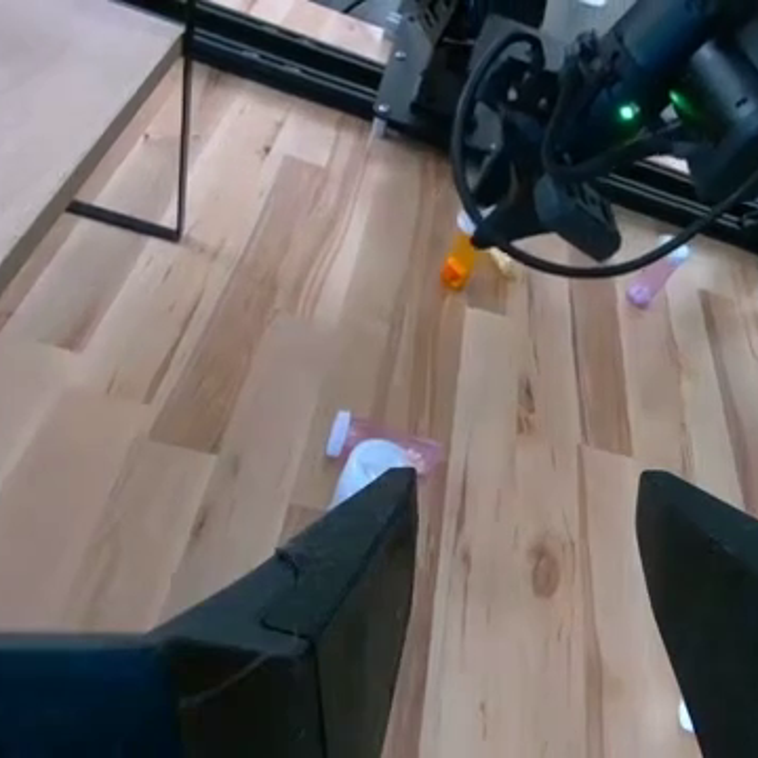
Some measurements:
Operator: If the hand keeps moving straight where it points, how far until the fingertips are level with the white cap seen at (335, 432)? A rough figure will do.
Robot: It's 28cm.
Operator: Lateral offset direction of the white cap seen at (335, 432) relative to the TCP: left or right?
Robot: Hmm, left.
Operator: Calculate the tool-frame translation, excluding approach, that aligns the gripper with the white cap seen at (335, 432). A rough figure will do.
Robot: It's 10cm left and 11cm down.
